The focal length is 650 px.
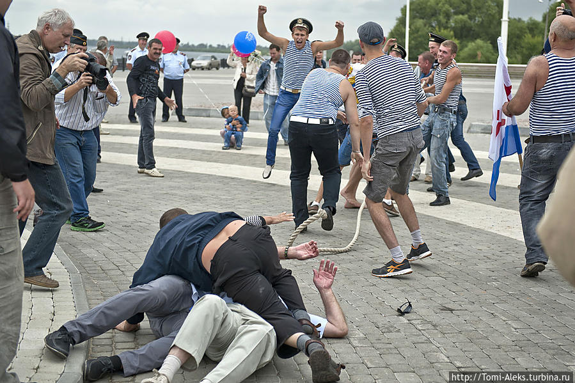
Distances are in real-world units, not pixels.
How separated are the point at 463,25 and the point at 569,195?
83740 mm

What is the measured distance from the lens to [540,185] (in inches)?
218

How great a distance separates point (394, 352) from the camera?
4062 millimetres

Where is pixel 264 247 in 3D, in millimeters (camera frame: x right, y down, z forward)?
(-139, 341, 3918)

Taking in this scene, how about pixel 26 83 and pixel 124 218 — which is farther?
pixel 124 218

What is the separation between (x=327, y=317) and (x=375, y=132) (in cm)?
395

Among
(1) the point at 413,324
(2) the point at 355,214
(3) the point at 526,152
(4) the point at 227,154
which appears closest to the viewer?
(1) the point at 413,324

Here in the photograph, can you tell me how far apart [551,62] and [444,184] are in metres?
3.39

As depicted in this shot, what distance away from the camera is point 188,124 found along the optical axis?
55.8ft

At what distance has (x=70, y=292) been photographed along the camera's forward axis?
4.81 m

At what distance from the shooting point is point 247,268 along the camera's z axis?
12.4 feet

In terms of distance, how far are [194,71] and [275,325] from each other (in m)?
50.9

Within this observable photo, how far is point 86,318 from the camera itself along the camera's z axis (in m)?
3.75

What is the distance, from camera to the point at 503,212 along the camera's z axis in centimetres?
821

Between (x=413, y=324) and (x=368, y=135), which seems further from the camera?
(x=368, y=135)

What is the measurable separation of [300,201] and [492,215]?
2.61 m

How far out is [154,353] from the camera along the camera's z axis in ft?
12.1

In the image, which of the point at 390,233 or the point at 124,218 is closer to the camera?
the point at 390,233

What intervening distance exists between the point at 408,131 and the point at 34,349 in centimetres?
365

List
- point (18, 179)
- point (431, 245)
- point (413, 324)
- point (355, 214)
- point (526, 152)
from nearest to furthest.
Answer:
point (18, 179)
point (413, 324)
point (526, 152)
point (431, 245)
point (355, 214)

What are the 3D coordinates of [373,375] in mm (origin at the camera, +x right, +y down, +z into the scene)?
(500, 1067, 3748)

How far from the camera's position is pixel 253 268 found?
3.81m

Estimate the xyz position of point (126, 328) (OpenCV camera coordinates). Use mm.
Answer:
(-1062, 906, 4262)
